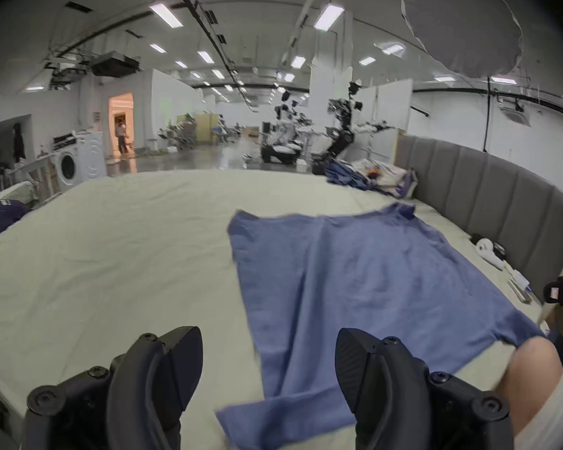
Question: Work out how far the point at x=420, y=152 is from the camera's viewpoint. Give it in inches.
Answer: 35.1 inches

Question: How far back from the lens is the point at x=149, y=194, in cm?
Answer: 63.1 centimetres

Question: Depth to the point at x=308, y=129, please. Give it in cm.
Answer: 377.9 centimetres

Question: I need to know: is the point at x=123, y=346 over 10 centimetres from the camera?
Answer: Yes

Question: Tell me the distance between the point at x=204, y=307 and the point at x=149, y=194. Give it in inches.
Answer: 23.2 inches

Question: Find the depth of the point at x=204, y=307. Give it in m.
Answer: 0.239 metres

